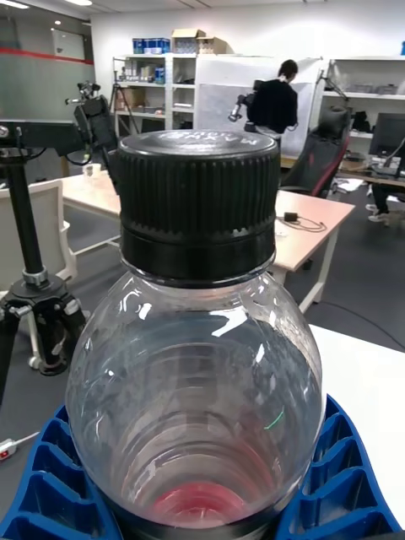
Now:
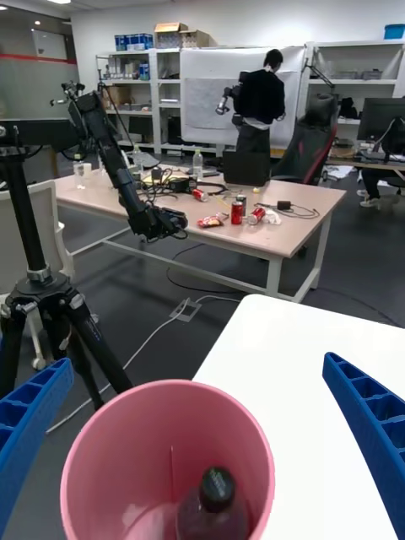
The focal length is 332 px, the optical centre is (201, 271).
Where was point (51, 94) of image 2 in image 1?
[66, 93]
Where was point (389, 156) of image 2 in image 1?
[400, 172]
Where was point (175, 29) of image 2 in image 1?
[193, 35]
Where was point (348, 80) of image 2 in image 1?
[362, 94]
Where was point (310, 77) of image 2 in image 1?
[324, 89]
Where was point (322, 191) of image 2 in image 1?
[330, 205]
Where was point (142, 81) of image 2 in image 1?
[157, 84]
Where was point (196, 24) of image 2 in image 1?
[214, 31]
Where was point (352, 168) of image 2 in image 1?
[362, 182]
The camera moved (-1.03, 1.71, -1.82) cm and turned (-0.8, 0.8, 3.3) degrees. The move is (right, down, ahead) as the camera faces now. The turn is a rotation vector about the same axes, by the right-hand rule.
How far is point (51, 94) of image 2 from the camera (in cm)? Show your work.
In image 1: (66, 93)
Lens distortion: small
Corrected for the turn = (66, 93) rotated by (0.8, -0.8, -3.3) degrees = (49, 94)
Parallax in x = 49 - 51 = -2 px, too small to triangulate
Depth: about 655.4 cm
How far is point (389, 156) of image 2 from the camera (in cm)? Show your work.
In image 1: (400, 172)
Lens distortion: small
Corrected for the turn = (400, 172) rotated by (0.8, -0.8, -3.3) degrees = (389, 157)
Parallax in y = 157 - 156 = 1 px, too small to triangulate
Depth: about 304.2 cm
